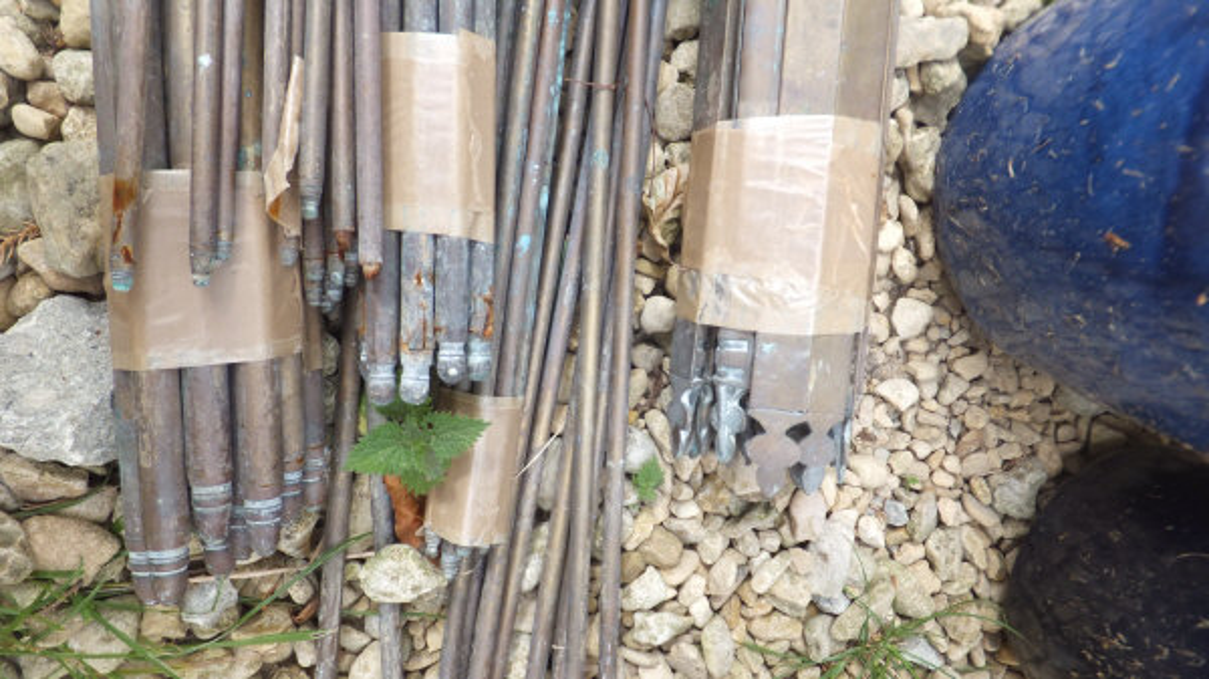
A grasp on the dry brown leaf at x=665, y=206 requires a jaw opening of about 1.2 centimeters.
Measured point to point, the nettle leaf at x=414, y=446 and the dry brown leaf at x=665, y=206 are 10.8 centimeters apart.
The nettle leaf at x=414, y=446 is roughly 2.7 centimeters across.
For the beige adhesive tape at x=780, y=224, the width is 5.5 centimeters.
The estimated length of the nettle leaf at x=414, y=446 is 4.2 centimeters.
Edge to edge, the metal rod at x=164, y=484 spans 1.2 centimeters.
